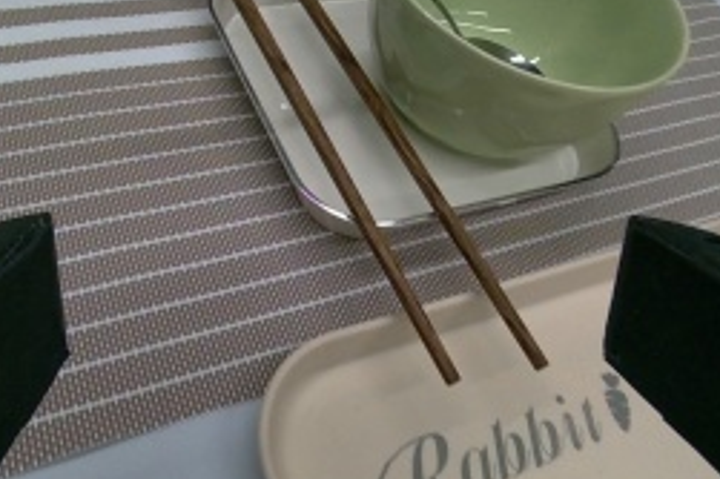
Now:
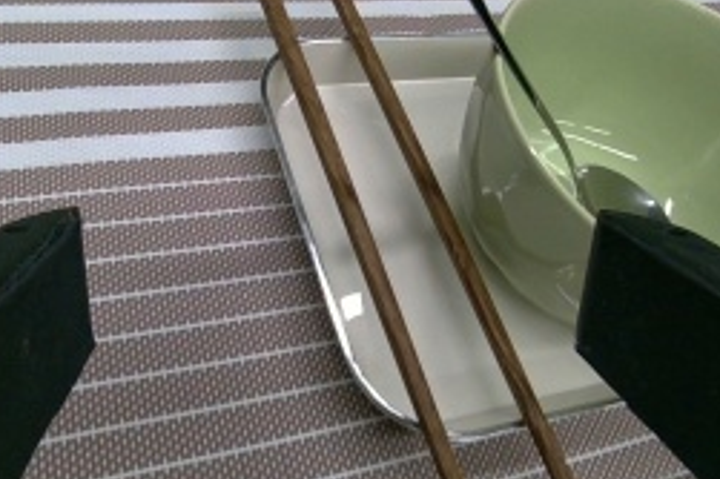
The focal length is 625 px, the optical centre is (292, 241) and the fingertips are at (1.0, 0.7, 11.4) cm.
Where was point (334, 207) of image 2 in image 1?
[275, 81]
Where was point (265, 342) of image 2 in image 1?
[231, 187]
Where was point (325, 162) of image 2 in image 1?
[264, 49]
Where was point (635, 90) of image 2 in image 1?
out of view
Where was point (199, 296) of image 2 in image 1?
[175, 159]
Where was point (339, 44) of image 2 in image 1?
out of view
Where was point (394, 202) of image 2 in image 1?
[326, 82]
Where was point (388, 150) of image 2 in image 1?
[318, 47]
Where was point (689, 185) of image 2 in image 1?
[553, 46]
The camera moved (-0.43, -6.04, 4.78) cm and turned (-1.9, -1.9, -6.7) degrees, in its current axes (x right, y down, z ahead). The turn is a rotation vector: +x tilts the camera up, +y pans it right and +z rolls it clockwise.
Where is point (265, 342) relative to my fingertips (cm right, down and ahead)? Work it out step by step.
In image 1: (231, 187)
Lens distortion: small
With the camera's turn undone = (231, 187) rotated by (1.9, 1.9, 6.7) degrees = (260, 161)
Shift in y = 161 - 342 = -181 px
Pixels from centre = 161 - 241 = -80 px
Depth = (focal length · move down - pixels from centre · move ahead) / shift = (625 · (-6.04) - (-80) · 4.78) / (-181) = (-3775 - (-382.4)) / (-181) = -3392.6 / (-181) = 18.7 cm
Right of the camera = (x - centre x) · depth / focal length = (265 - 292) · 18.7 / 625 = -0.8 cm
Down from the camera = (y - centre y) · depth / focal length = (342 - 241) · 18.7 / 625 = 3.0 cm
From the fingertips = (right, down, depth) - fingertips = (-0.8, 3.0, 18.7) - (1.0, 0.7, 11.4) = (-1.8, 2.3, 7.3) cm
Between the fingers? no
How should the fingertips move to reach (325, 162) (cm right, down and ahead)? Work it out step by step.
In image 1: (264, 49)
Lens distortion: small
With the camera's turn undone = (264, 49) rotated by (1.9, 1.9, 6.7) degrees = (309, 25)
Shift in y = 25 - 162 = -137 px
Pixels from centre = 25 - 241 = -216 px
Depth = (focal length · move down - pixels from centre · move ahead) / shift = (625 · (-6.04) - (-216) · 4.78) / (-137) = (-3775 - (-1032.48)) / (-137) = -2742.52 / (-137) = 20.0 cm
Right of the camera = (x - centre x) · depth / focal length = (325 - 292) · 20.0 / 625 = 1.1 cm
Down from the camera = (y - centre y) · depth / focal length = (162 - 241) · 20.0 / 625 = -2.5 cm
From the fingertips = (right, down, depth) - fingertips = (1.1, -2.5, 20.0) - (1.0, 0.7, 11.4) = (0.1, -3.2, 8.6) cm
Between the fingers? no
